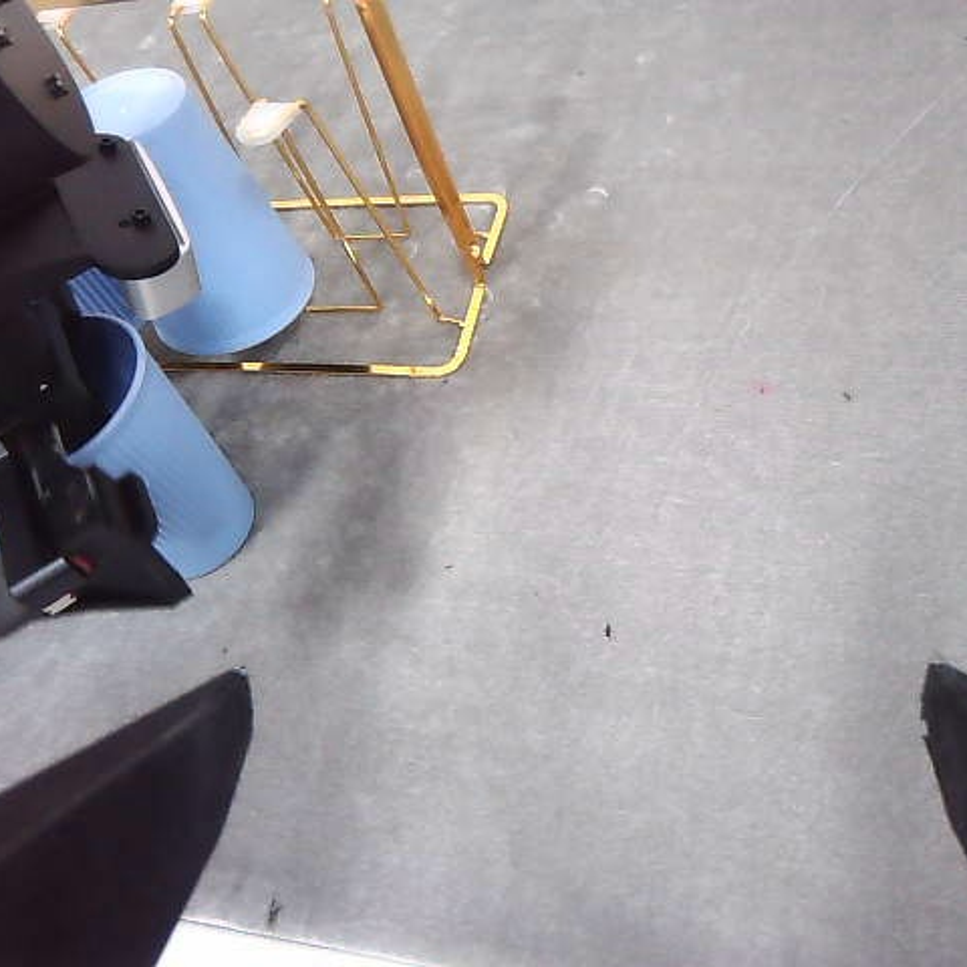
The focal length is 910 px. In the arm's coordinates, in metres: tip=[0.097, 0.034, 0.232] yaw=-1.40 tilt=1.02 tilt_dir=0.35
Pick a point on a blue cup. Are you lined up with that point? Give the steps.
Blue cup: at (254, 270)
Where the gripper would land, going straight down: (769, 953)
Error right in the image ~ -0.195 m
Error up in the image ~ 0.277 m
Image right, in the arm's axes = (cos(yaw), sin(yaw)) = (cos(-1.40), sin(-1.40)) = (0.170, -0.985)
Image up, in the arm's axes = (-sin(yaw), cos(yaw)) = (0.985, 0.170)
Move = error right * image right + error up * image up = -0.195 * (0.170, -0.985) + 0.277 * (0.985, 0.170) = (0.240, 0.239) m
Goal = tip + move = (0.097, 0.034) + (0.240, 0.239) = (0.337, 0.273) m
Distance to move = sqrt(0.240**2 + 0.239**2) = 0.339 m
Lined up (within 0.02 m)? 0.339 >= 0.02, so no
